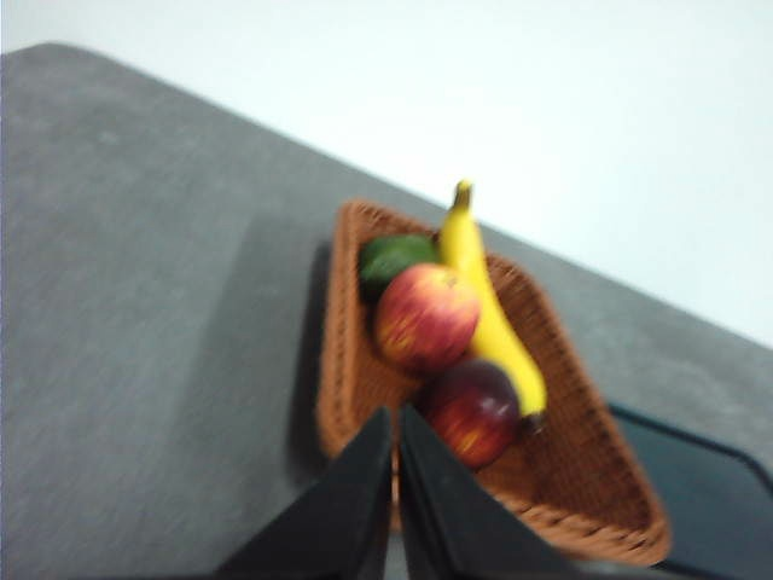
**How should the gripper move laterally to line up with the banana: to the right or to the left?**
right

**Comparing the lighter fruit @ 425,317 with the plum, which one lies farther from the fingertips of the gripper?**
the lighter fruit

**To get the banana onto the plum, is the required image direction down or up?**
down

